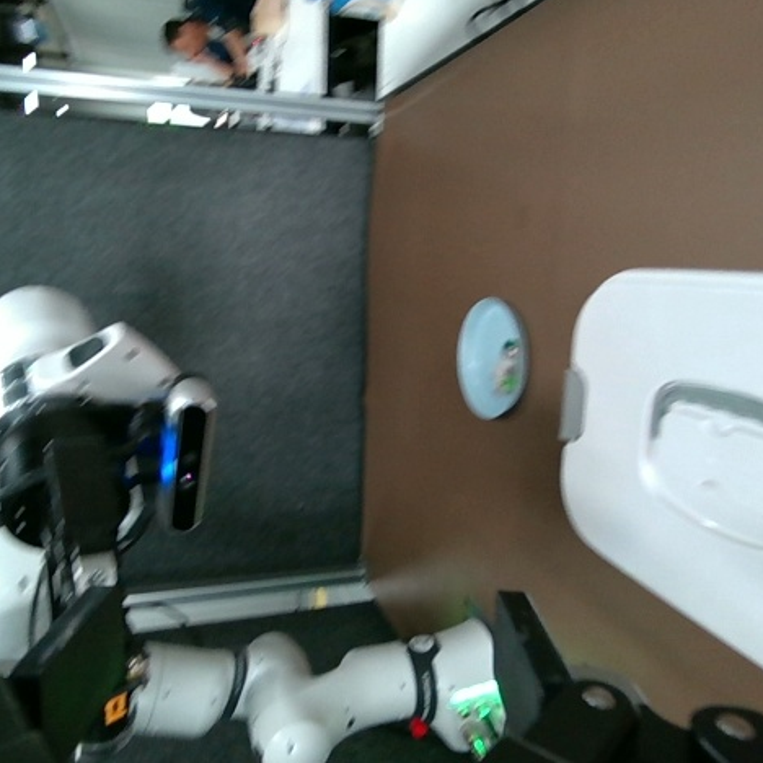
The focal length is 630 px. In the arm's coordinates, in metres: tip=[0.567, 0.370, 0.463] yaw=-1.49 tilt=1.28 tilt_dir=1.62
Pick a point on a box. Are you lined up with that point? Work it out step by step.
Box: pixel (744, 471)
Going straight down, the gripper lands: right of the image
Offset right in the image ≈ -0.147 m
Offset up in the image ≈ -0.024 m
Image right, in the arm's axes = (cos(yaw), sin(yaw)) = (cos(-1.49), sin(-1.49)) = (0.081, -0.997)
Image up, in the arm's axes = (-sin(yaw), cos(yaw)) = (0.997, 0.081)
Move = offset right × image right + offset up × image up = -0.147 × (0.081, -0.997) + (-0.024) × (0.997, 0.081) = (-0.036, 0.145) m
New position = tip + move = (0.567, 0.370) + (-0.036, 0.145) = (0.531, 0.515) m
Length of the move = √((-0.036)² + 0.145²) = 0.149 m
Lined up (within 0.02 m)? 0.149 ≥ 0.02, so no
